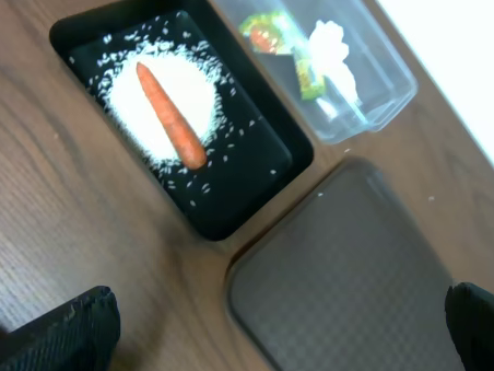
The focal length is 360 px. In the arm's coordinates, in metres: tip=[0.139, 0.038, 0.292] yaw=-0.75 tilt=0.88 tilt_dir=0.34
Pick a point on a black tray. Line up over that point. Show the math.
Black tray: pixel (269, 154)
Where the gripper would land: (126, 288)
Gap right in the image ~ 0.153 m
Gap up in the image ~ 0.167 m
Image right, in the arm's axes = (cos(yaw), sin(yaw)) = (cos(-0.75), sin(-0.75)) = (0.732, -0.682)
Image up, in the arm's axes = (-sin(yaw), cos(yaw)) = (0.682, 0.732)
Move = gap right * image right + gap up * image up = 0.153 * (0.732, -0.682) + 0.167 * (0.682, 0.732) = (0.226, 0.018) m
Goal = tip + move = (0.139, 0.038) + (0.226, 0.018) = (0.365, 0.056) m
Length of the move = sqrt(0.226**2 + 0.018**2) = 0.227 m
Lined up already (within 0.02 m)? 0.227 >= 0.02, so no
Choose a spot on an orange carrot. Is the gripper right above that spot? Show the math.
Orange carrot: pixel (186, 143)
Where the gripper would land: (126, 288)
Gap right in the image ~ 0.039 m
Gap up in the image ~ 0.151 m
Image right, in the arm's axes = (cos(yaw), sin(yaw)) = (cos(-0.75), sin(-0.75)) = (0.732, -0.682)
Image up, in the arm's axes = (-sin(yaw), cos(yaw)) = (0.682, 0.732)
Move = gap right * image right + gap up * image up = 0.039 * (0.732, -0.682) + 0.151 * (0.682, 0.732) = (0.132, 0.084) m
Goal = tip + move = (0.139, 0.038) + (0.132, 0.084) = (0.271, 0.122) m
Length of the move = sqrt(0.132**2 + 0.084**2) = 0.156 m
Lined up (within 0.02 m)? 0.156 >= 0.02, so no
